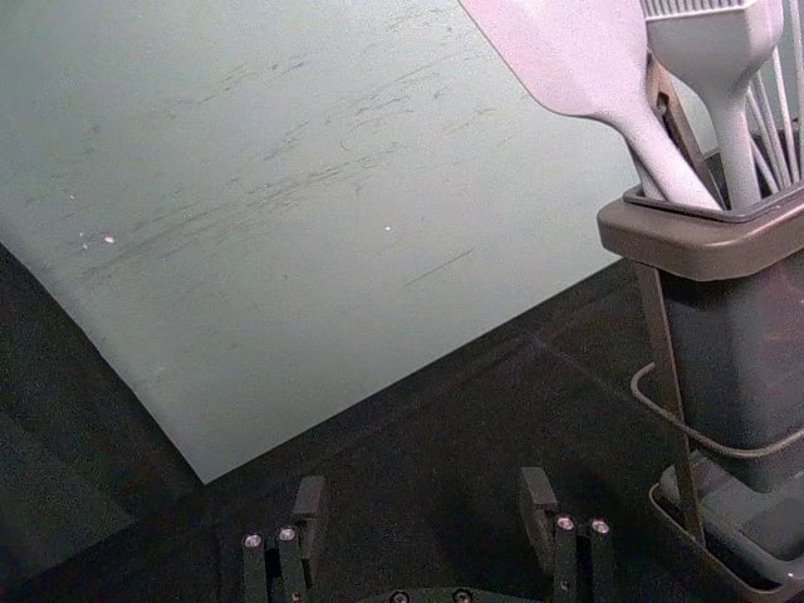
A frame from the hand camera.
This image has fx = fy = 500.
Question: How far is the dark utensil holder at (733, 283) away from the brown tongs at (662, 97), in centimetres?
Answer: 6

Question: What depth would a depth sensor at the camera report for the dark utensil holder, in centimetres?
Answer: 14

